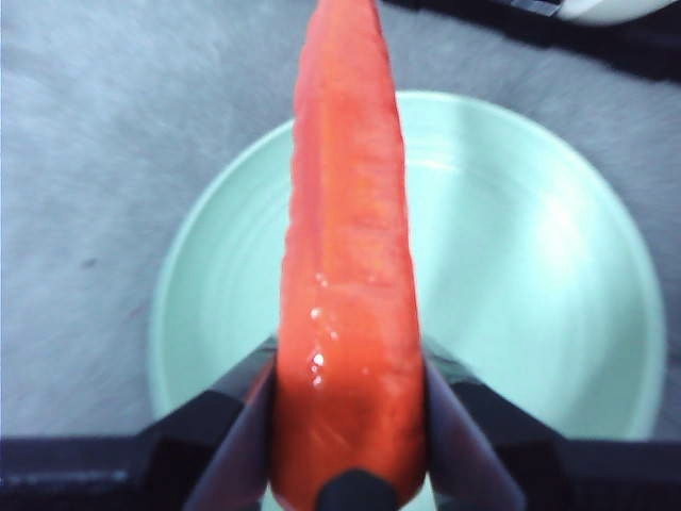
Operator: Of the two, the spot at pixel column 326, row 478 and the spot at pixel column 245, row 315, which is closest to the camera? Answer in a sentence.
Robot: Comparing how far the spot at pixel column 326, row 478 and the spot at pixel column 245, row 315 are from the camera, the nearer is the spot at pixel column 326, row 478.
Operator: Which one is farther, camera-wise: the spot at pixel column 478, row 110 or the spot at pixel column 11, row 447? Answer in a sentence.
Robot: As for the spot at pixel column 478, row 110 and the spot at pixel column 11, row 447, the farther away is the spot at pixel column 478, row 110.
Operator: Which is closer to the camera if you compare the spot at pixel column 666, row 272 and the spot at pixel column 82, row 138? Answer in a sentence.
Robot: Comparing how far the spot at pixel column 666, row 272 and the spot at pixel column 82, row 138 are from the camera, the nearer is the spot at pixel column 666, row 272.
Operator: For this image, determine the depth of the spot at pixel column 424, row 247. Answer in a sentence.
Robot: In camera coordinates, the spot at pixel column 424, row 247 has a depth of 9 inches.
